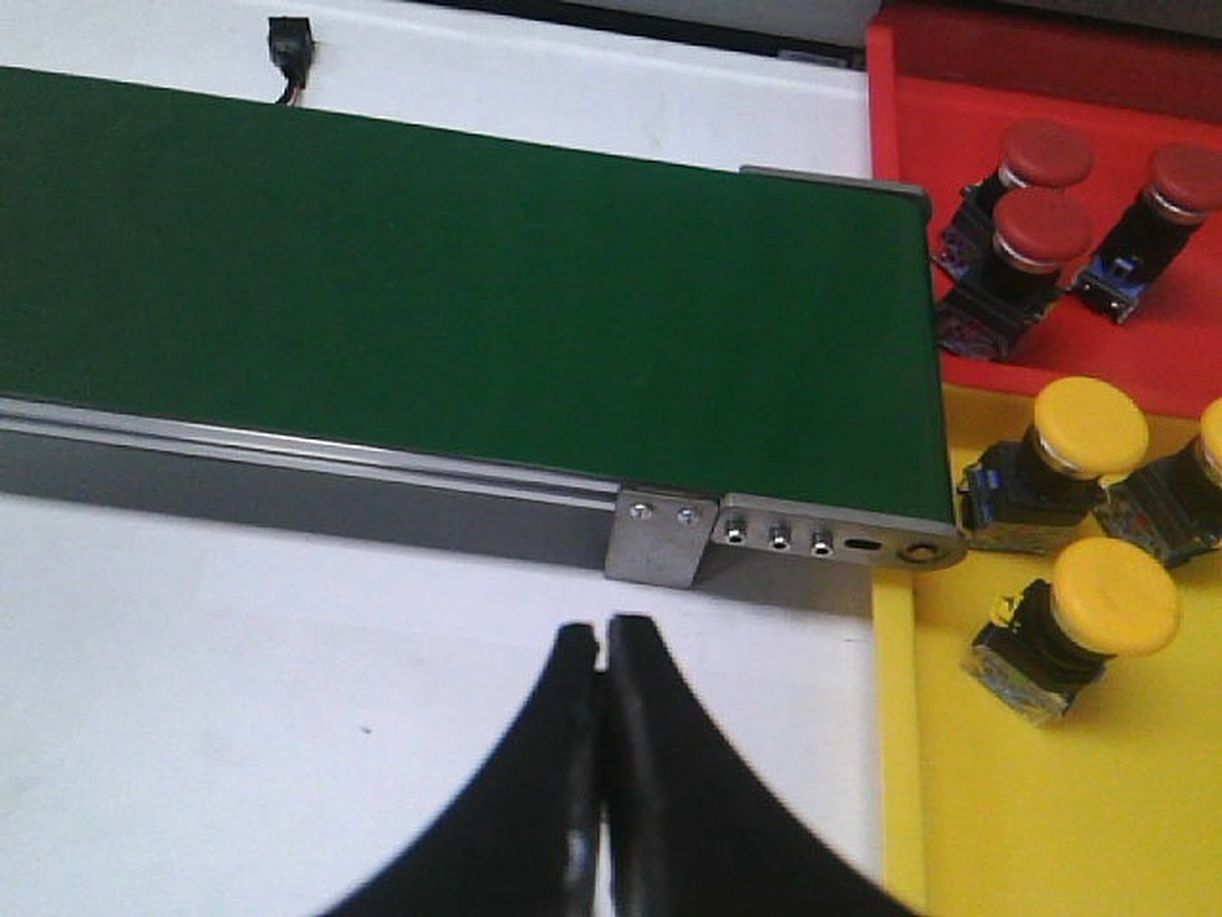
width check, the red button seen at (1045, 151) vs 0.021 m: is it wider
Yes.
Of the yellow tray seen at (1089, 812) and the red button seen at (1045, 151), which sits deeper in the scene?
red button
